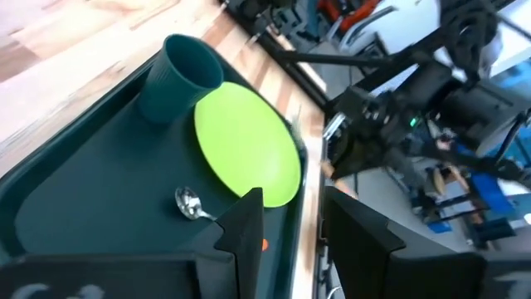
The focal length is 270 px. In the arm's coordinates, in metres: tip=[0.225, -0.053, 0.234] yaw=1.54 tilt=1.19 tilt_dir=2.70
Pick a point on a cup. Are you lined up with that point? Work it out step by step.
Cup: at (168, 84)
Going straight down, the gripper lands at: (92, 289)
Gap right in the picture ≈ -0.020 m, after correcting for the viewing angle (in raw pixels, the point is right of the landing spot)
Gap up in the picture ≈ 0.201 m
Picture right, in the arm's axes = (cos(yaw), sin(yaw)) = (cos(1.54), sin(1.54)) = (0.031, 1.000)
Picture up, in the arm's axes = (-sin(yaw), cos(yaw)) = (-1.000, 0.031)
Move = gap right × picture right + gap up × picture up = -0.020 × (0.031, 1.000) + 0.201 × (-1.000, 0.031) = (-0.202, -0.014) m
New position = tip + move = (0.225, -0.053) + (-0.202, -0.014) = (0.023, -0.067) m
Length of the move = √((-0.202)² + (-0.014)²) = 0.202 m
Lined up (within 0.02 m)? 0.202 ≥ 0.02, so no
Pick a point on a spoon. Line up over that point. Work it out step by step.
Spoon: at (187, 198)
Going straight down, the gripper lands at: (92, 289)
Gap right in the picture ≈ 0.068 m
Gap up in the picture ≈ 0.115 m
Picture right, in the arm's axes = (cos(yaw), sin(yaw)) = (cos(1.54), sin(1.54)) = (0.031, 1.000)
Picture up, in the arm's axes = (-sin(yaw), cos(yaw)) = (-1.000, 0.031)
Move = gap right × picture right + gap up × picture up = 0.068 × (0.031, 1.000) + 0.115 × (-1.000, 0.031) = (-0.113, 0.072) m
New position = tip + move = (0.225, -0.053) + (-0.113, 0.072) = (0.112, 0.019) m
Length of the move = √((-0.113)² + 0.072²) = 0.134 m
Lined up already (within 0.02 m)? 0.134 ≥ 0.02, so no
